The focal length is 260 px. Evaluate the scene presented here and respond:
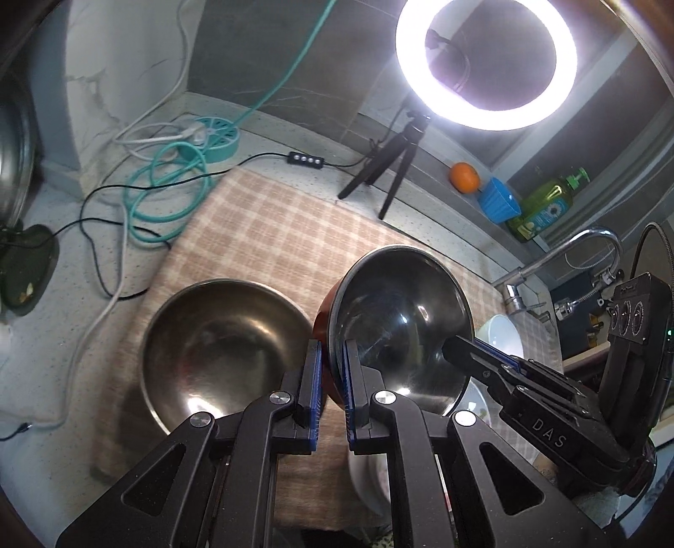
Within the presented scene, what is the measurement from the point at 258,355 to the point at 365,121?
50.6 centimetres

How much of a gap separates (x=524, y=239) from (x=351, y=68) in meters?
0.588

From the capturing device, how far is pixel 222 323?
0.681 feet

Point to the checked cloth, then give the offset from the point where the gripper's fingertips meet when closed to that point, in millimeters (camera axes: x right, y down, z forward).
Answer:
(270, 237), offset (-77, -88, 184)

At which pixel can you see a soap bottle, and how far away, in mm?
(543, 207), 461 mm

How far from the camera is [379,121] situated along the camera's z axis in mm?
501

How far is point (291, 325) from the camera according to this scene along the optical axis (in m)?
0.212

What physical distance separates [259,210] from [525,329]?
620mm

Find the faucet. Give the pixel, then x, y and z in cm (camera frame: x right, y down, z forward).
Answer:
(542, 264), at (42.2, -3.1, 39.5)

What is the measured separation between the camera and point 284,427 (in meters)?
0.071

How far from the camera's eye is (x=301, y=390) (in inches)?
3.27

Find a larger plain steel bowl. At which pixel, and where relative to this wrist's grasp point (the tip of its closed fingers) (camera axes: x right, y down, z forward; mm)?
(222, 336), offset (-96, 15, 79)

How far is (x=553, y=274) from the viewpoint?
0.630m

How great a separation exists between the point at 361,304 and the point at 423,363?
2.58 inches

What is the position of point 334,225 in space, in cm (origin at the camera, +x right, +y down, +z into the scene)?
(0.3, -7.8, 36.8)

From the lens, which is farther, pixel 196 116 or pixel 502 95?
pixel 196 116

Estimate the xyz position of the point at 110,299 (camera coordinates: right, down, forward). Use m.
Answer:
(-0.258, 0.023, 0.218)

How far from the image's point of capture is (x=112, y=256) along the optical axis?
0.783 feet

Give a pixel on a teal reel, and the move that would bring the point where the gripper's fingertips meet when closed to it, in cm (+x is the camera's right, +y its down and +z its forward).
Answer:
(215, 138), offset (-19.7, -27.3, 22.8)

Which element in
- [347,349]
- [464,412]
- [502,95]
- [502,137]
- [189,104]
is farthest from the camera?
[502,137]

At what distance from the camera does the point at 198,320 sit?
19.4 centimetres

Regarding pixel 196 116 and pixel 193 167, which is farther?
pixel 196 116
